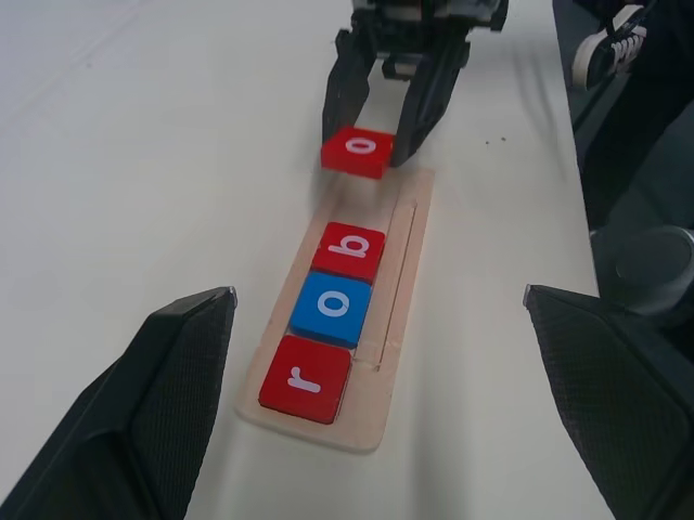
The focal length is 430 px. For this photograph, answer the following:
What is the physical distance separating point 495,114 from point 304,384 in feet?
0.757

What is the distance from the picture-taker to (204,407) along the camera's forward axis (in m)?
0.083

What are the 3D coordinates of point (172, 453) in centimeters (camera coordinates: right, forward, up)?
(-2.8, 6.9, -3.1)

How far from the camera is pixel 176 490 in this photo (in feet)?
0.228

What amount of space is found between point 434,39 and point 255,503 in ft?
0.724

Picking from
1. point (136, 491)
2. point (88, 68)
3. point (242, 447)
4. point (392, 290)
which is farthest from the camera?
point (88, 68)

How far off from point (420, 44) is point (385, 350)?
0.156 m

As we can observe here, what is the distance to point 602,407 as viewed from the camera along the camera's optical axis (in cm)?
7.4

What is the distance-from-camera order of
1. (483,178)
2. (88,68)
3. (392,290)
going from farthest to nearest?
(88,68) → (483,178) → (392,290)

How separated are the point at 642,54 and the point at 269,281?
1.007m

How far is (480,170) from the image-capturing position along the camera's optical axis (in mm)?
260

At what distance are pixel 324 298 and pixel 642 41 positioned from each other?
3.263 feet

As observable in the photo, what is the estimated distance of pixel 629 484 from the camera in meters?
0.068

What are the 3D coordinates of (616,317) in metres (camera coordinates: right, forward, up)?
(0.048, 0.075, -0.010)

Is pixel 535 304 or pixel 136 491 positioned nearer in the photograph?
pixel 136 491

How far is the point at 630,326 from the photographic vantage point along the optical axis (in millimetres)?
73

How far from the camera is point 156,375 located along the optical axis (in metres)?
0.066

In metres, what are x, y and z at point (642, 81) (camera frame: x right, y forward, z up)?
(0.634, 0.905, 0.386)

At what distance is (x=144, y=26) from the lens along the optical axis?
0.387 meters

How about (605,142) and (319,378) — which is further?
(605,142)

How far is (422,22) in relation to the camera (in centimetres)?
20.7

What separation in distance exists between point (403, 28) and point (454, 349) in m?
0.159

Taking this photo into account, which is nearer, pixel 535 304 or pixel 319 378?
pixel 535 304
